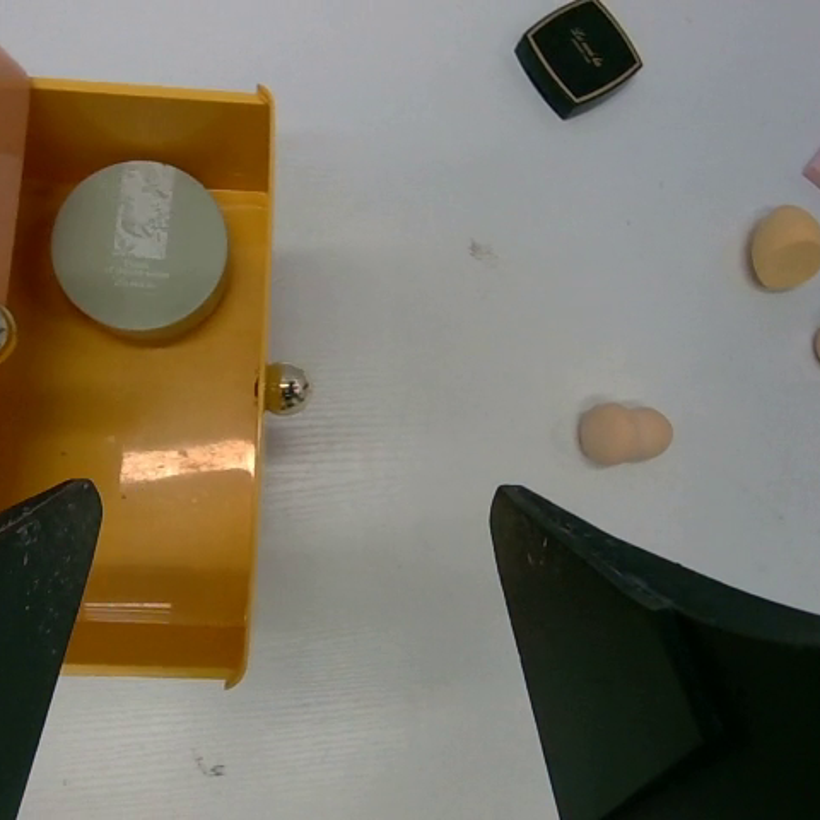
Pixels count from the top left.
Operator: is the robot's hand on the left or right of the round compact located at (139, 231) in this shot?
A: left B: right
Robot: B
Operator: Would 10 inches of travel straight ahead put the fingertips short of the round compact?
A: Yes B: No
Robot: B
